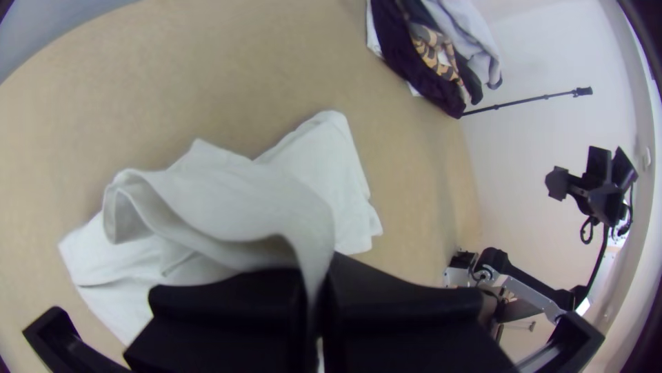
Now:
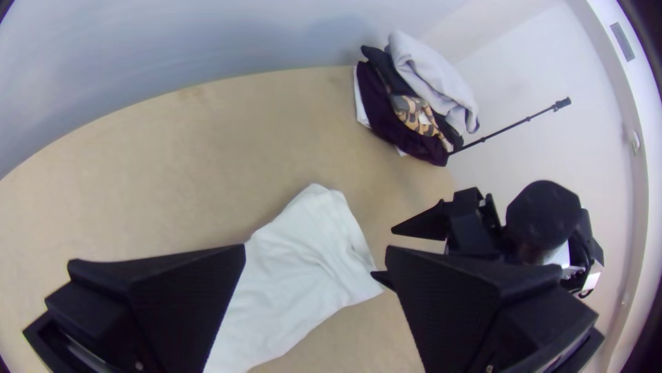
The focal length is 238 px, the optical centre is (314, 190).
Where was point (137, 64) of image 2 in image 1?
out of view
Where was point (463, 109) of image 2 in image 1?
[489, 57]
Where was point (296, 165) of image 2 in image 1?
[287, 80]
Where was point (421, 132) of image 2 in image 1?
[439, 72]
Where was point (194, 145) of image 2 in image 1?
[164, 51]
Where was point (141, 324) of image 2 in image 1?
on the gripper
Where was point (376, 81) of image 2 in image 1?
[392, 8]
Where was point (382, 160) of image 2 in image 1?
[392, 95]
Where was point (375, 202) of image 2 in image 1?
[380, 139]
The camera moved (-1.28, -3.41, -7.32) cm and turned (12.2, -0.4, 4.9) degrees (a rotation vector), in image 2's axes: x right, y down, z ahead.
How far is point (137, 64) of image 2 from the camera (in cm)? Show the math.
Same point in image 1: out of view, so can't triangulate
Depth ≈ 30.2 cm
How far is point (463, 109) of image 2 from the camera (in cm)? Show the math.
Same point in image 1: (489, 57)
Lens distortion: too large to triangulate
Depth ≈ 44.1 cm
